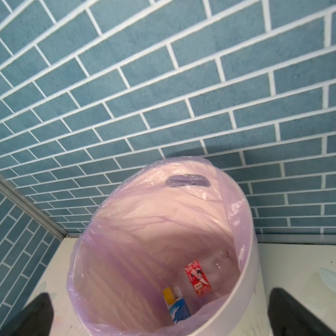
* **depth of the red label at pixel (197, 278) (inches):** 18
* **the blue-and-yellow label at pixel (176, 306) in-plane end effector correction (inches; positive means right and down):** (+2, +13)
* **forward reach from fingertips to the blue-and-yellow label at pixel (176, 306) (inches):** 9
* **the red label at pixel (197, 278) horizontal side vs hand:** right
